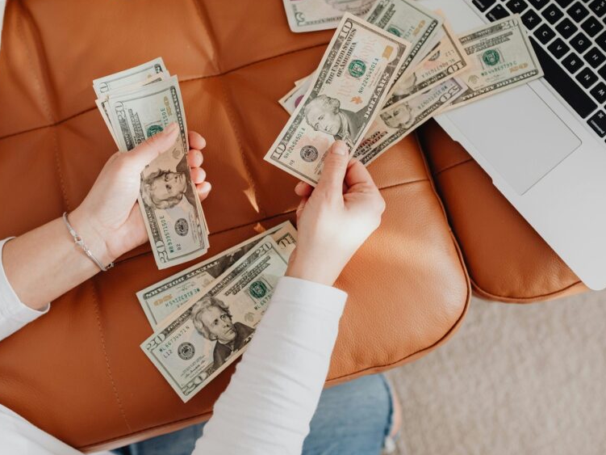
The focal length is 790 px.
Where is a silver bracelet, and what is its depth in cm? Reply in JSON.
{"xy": [84, 244], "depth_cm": 70.9}
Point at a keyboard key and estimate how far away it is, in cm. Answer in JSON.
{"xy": [564, 83], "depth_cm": 72.8}
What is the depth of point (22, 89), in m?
0.78
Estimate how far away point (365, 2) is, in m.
0.78
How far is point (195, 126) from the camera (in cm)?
75.4
